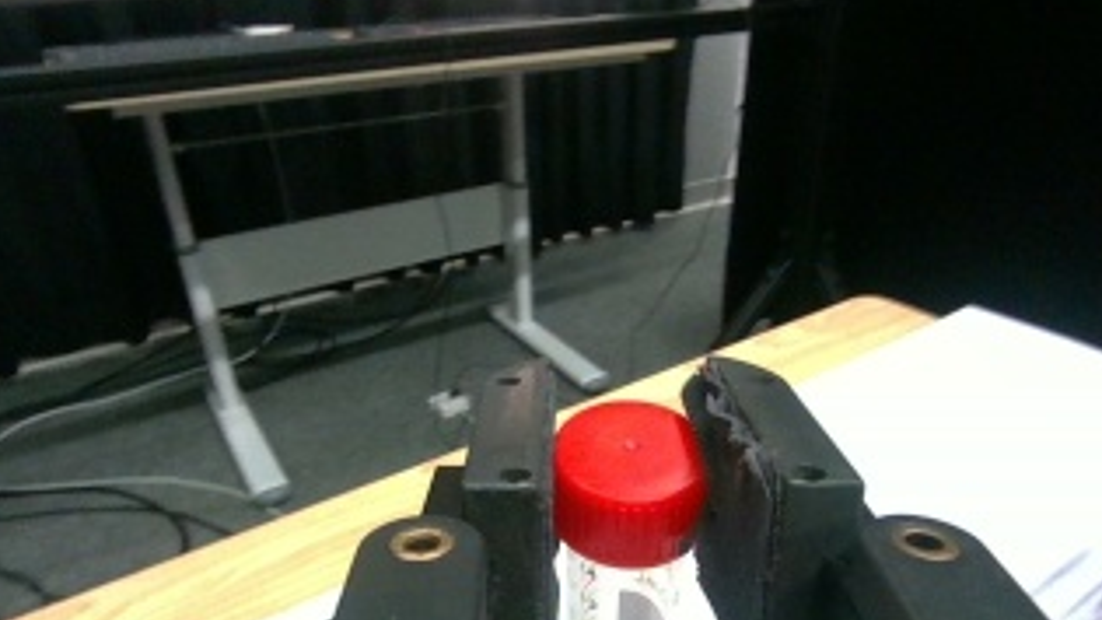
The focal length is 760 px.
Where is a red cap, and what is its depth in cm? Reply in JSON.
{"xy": [631, 471], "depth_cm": 8.9}
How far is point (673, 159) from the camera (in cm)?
264.7
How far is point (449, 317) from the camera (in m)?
2.137
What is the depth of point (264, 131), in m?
1.817
